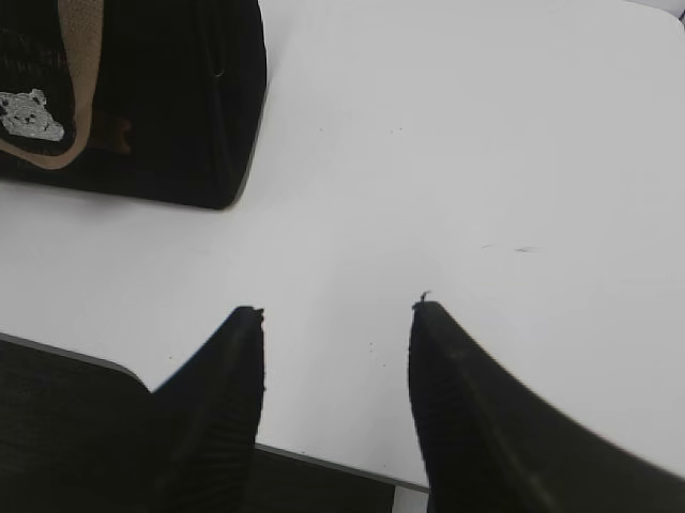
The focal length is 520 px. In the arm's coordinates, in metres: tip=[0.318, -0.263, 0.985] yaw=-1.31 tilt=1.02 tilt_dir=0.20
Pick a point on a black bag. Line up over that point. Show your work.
Black bag: at (161, 107)
Going straight down, the gripper lands at: (298, 494)
Gap right in the picture: about -0.096 m
Gap up in the picture: about 0.211 m
Picture right, in the arm's axes = (cos(yaw), sin(yaw)) = (cos(-1.31), sin(-1.31)) = (0.258, -0.966)
Picture up, in the arm's axes = (-sin(yaw), cos(yaw)) = (0.966, 0.258)
Move = gap right * picture right + gap up * picture up = -0.096 * (0.258, -0.966) + 0.211 * (0.966, 0.258) = (0.179, 0.147) m
Target = tip + move = (0.318, -0.263) + (0.179, 0.147) = (0.497, -0.116) m
Length of the move = sqrt(0.179^2 + 0.147^2) = 0.232 m
Lined up already (within 0.02 m)? 0.232 >= 0.02, so no
